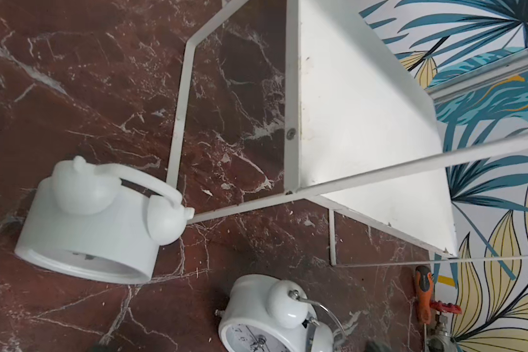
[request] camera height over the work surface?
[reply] 10.9 inches
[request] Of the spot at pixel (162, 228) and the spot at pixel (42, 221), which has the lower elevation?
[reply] the spot at pixel (42, 221)
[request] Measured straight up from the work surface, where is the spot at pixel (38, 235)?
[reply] 2.5 inches
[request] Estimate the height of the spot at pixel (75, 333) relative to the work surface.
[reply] 0.0 inches
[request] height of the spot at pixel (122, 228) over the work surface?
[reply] 3.5 inches
